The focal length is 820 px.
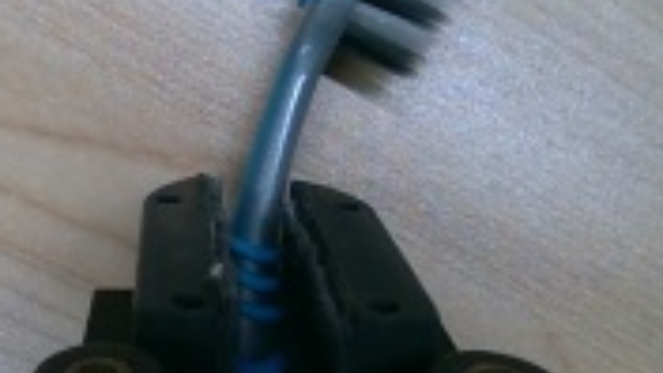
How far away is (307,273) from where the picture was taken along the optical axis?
84 millimetres

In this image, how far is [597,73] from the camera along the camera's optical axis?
12.2 centimetres

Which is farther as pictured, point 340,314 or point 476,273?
point 476,273

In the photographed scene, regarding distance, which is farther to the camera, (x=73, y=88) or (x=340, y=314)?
(x=73, y=88)

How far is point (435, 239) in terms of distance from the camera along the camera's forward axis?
11.7 centimetres

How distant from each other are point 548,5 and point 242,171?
0.161 ft

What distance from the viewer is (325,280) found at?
0.082 metres

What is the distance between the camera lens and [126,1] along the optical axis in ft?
0.353

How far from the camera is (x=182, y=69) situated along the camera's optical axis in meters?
0.109

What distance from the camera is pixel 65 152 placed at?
0.105m

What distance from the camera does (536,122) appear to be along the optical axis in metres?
0.120

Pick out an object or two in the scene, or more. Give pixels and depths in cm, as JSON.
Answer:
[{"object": "toothbrush", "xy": [318, 54], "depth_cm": 11.0}]

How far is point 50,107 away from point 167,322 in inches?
1.76

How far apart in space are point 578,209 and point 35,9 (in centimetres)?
7.9

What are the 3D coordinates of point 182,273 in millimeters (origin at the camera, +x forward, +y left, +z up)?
(78, 15, -8)

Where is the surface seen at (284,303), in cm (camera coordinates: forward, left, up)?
(9.2, 0.5, -1.3)

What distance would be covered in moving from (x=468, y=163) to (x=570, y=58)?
20 millimetres
